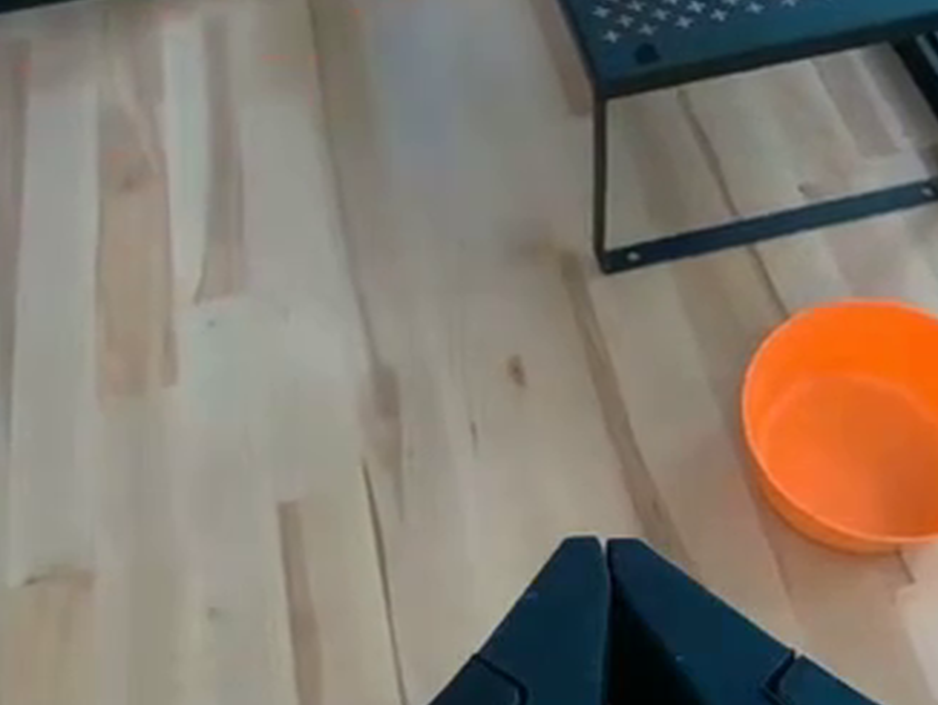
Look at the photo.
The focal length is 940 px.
1. In this image, is the orange bowl at [879, 407] less than 60 cm from the tips of the fingers? True or false?
True.
